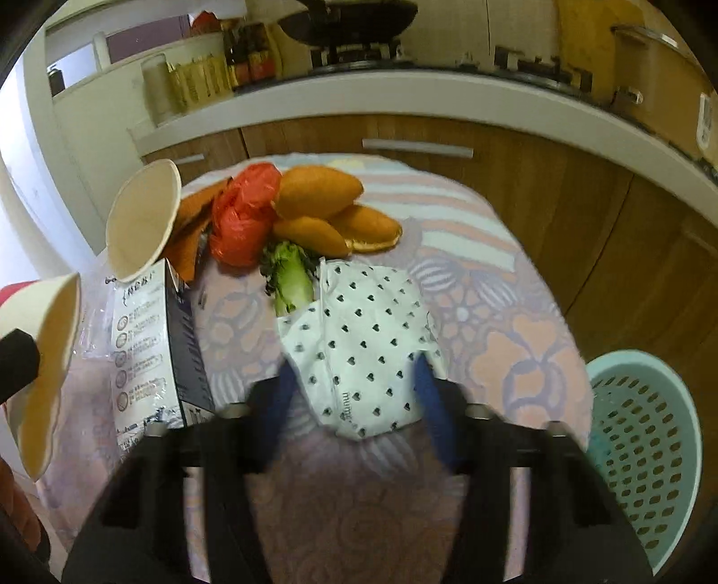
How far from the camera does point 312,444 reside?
12.2 cm

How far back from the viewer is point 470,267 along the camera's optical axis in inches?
6.97

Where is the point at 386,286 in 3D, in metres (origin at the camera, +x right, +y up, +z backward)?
(0.015, 0.003, -0.151)

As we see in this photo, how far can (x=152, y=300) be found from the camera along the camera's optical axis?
0.457 ft

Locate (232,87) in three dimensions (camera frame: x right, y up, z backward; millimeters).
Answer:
(-383, 623, -606)

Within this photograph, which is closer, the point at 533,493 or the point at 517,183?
the point at 533,493

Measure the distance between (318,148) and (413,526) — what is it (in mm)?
431

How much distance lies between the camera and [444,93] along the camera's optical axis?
23.9 centimetres

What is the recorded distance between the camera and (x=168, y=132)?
0.411 metres

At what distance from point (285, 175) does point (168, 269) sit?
104 mm

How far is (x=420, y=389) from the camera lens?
4.25 inches

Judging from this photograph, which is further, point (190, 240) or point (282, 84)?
point (282, 84)

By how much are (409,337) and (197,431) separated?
0.100m

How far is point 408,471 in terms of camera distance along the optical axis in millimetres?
108

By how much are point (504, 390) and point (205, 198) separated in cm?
27.7

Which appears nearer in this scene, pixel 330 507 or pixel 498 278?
pixel 330 507

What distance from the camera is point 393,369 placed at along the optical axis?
0.397 ft

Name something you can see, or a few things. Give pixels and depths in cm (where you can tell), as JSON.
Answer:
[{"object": "small box", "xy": [148, 351], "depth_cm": 11.8}, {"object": "patterned tablecloth", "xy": [516, 351], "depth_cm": 13.9}, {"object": "white face mask", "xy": [364, 342], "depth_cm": 12.6}, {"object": "pale green perforated basket", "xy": [646, 449]}, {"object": "crumpled red plastic bag", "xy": [245, 216], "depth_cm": 17.9}]
